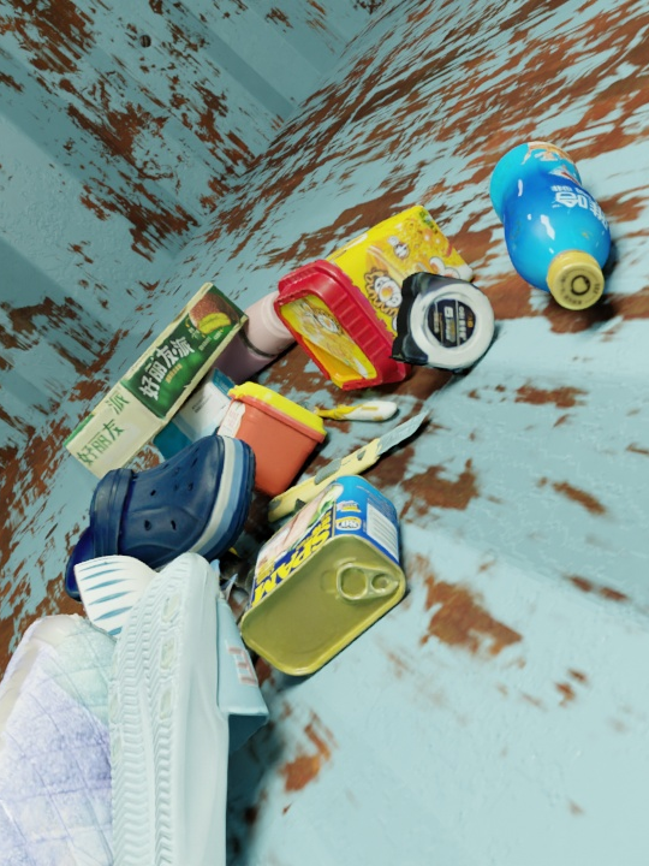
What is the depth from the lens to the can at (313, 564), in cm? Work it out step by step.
Edges: (245, 644), (396, 512)
Real size parallel to the image plane ≈ 12.2 cm
Size in the image = √((396 - 245)² + (644 - 512)²) = 201 px
Focal length ≈ 1100 px
Distance = focal length × real size / size in the image = 1100 × 12.2 / 201 = 66.8 cm
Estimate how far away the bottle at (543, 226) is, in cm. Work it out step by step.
Edges: (527, 142), (581, 309)
Real size parallel to the image plane ≈ 11.6 cm
Size in the image = √((581 - 527)² + (309 - 142)²) = 176 px
Distance = focal length × real size / size in the image = 1100 × 11.6 / 176 = 72.5 cm
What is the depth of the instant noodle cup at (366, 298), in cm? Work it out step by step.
Edges: (310, 357), (455, 249)
Real size parallel to the image plane ≈ 14.7 cm
Size in the image = √((455 - 310)² + (357 - 249)²) = 181 px
Distance = focal length × real size / size in the image = 1100 × 14.7 / 181 = 89.3 cm
